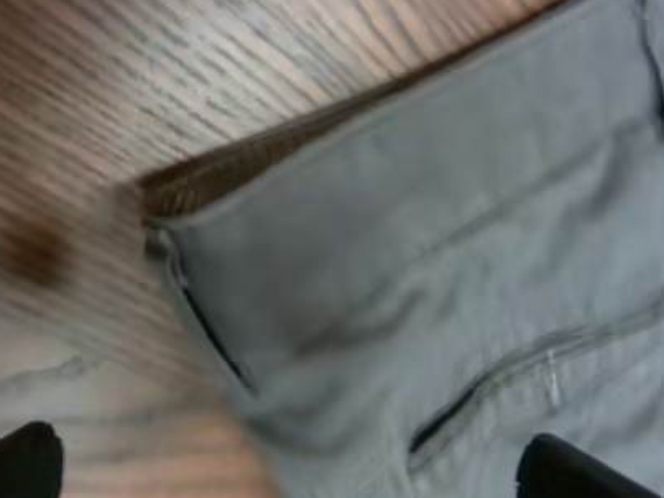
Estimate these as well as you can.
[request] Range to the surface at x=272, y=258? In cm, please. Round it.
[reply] roughly 13 cm
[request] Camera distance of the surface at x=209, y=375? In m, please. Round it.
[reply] roughly 0.14 m
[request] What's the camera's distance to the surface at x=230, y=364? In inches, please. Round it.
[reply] roughly 5 in
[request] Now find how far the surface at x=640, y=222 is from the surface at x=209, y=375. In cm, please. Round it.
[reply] roughly 15 cm
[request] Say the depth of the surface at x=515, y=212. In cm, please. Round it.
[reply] roughly 16 cm
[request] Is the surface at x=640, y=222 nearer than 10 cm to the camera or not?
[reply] no
